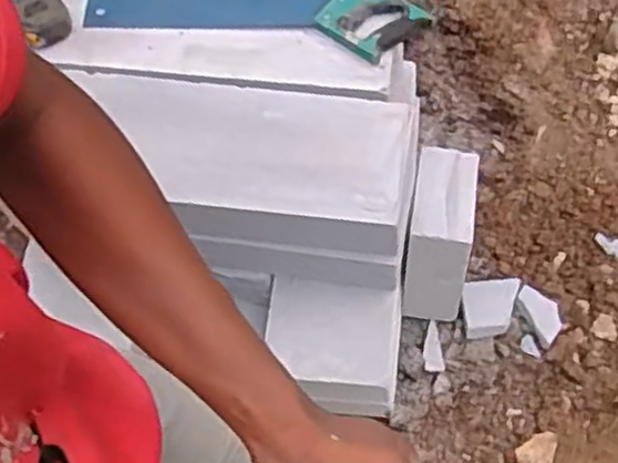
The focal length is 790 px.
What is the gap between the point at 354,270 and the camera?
1.176 m

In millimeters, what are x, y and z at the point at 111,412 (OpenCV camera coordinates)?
(-150, 140, 619)

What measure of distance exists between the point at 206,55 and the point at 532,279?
2.221 feet

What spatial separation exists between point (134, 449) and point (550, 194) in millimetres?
1129

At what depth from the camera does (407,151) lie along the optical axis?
1.113m

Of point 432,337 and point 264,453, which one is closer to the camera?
point 264,453

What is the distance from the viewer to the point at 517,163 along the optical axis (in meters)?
1.544

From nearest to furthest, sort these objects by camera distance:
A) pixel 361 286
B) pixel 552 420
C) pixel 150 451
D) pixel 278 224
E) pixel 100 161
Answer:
1. pixel 100 161
2. pixel 150 451
3. pixel 278 224
4. pixel 361 286
5. pixel 552 420

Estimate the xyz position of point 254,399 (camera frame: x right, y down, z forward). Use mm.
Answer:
(-33, 105, 492)

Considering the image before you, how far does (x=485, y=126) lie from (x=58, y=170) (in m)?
1.197

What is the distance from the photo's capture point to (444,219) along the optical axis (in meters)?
1.220

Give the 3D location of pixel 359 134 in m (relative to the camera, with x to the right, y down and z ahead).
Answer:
(0.072, -0.133, 1.111)

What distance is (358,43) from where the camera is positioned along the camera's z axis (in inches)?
45.68

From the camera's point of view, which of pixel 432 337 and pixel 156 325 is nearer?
pixel 156 325

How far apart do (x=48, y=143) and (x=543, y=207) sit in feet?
4.012

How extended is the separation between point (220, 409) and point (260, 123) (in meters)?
0.690

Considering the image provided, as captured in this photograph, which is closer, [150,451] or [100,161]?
[100,161]

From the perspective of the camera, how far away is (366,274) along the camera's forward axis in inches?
46.40

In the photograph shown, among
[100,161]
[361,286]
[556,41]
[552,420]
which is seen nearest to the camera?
[100,161]

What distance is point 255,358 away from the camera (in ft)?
1.613

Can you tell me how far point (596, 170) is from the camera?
1571 mm

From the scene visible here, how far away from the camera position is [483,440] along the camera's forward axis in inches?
53.50

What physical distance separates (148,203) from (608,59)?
141.0 centimetres
